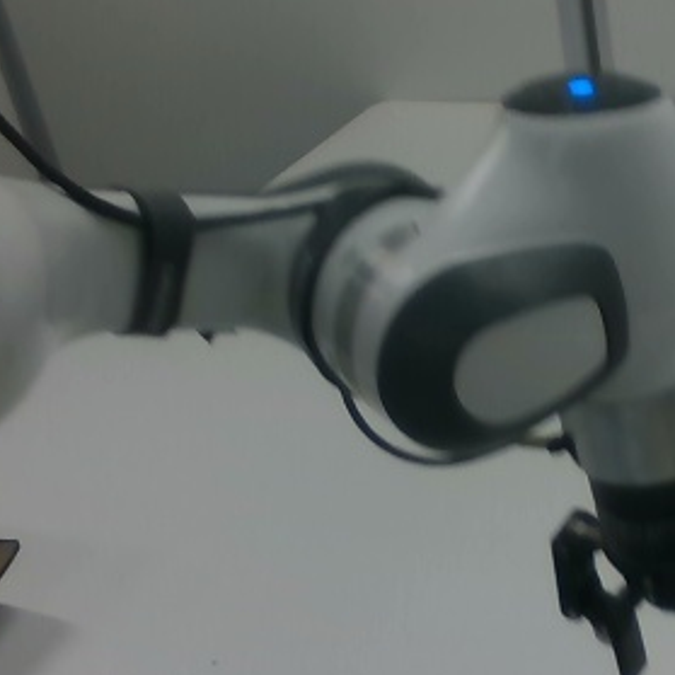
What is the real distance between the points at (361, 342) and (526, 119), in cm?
11.4
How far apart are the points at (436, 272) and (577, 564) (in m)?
0.247
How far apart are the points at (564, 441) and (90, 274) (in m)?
0.233
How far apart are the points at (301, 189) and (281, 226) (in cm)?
2.6
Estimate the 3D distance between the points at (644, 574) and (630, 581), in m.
0.015
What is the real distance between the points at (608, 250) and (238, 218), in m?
0.169
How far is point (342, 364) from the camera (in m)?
0.630
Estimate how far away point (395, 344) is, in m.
0.588
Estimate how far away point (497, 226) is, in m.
0.596
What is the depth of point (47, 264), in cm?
53.4
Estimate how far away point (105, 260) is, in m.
0.617
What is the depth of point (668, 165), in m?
0.613
